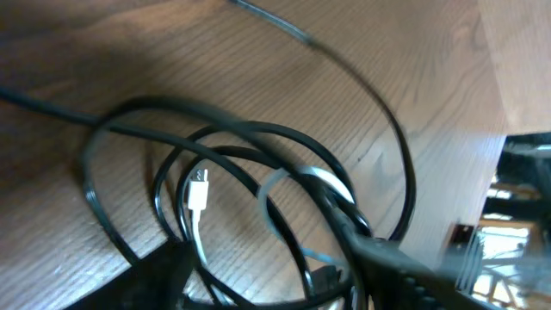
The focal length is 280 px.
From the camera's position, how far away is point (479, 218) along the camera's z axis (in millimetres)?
474

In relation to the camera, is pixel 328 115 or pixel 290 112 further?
pixel 328 115

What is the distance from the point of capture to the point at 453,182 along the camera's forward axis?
41.2 cm

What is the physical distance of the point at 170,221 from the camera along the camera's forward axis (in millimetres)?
155

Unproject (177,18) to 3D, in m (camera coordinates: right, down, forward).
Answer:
(-0.058, -0.080, 0.162)

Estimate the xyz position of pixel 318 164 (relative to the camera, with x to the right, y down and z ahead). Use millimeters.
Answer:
(33, 7, 231)

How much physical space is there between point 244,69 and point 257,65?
1.3cm

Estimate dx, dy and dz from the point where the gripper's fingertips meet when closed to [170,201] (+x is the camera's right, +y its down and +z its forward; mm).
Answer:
(-58, -8, 60)

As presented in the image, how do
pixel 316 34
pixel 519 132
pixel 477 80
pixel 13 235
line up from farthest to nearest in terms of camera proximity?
1. pixel 519 132
2. pixel 477 80
3. pixel 316 34
4. pixel 13 235

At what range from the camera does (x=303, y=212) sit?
0.218m

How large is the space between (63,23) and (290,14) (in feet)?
0.494

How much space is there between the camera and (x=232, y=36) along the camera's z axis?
18.5cm

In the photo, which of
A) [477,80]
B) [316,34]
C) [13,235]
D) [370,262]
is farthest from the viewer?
[477,80]

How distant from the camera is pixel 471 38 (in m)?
0.492

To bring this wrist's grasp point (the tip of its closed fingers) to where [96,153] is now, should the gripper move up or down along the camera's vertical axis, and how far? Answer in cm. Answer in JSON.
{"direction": "up", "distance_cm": 3.4}

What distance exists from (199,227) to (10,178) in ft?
0.289

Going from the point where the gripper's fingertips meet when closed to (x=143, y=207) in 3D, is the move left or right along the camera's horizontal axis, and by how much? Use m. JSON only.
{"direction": "left", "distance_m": 0.070}

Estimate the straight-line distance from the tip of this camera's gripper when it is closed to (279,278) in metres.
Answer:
0.119

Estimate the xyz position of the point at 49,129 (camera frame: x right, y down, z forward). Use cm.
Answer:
(-10.2, -1.1, 12.3)

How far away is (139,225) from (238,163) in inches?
2.67

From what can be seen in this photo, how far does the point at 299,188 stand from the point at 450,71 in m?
0.357

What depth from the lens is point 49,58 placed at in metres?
0.124

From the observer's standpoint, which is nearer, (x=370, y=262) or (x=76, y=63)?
(x=370, y=262)

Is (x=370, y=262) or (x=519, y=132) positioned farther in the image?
(x=519, y=132)

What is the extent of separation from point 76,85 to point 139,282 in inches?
4.35

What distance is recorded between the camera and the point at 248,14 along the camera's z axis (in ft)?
0.634

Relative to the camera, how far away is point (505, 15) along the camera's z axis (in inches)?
20.06
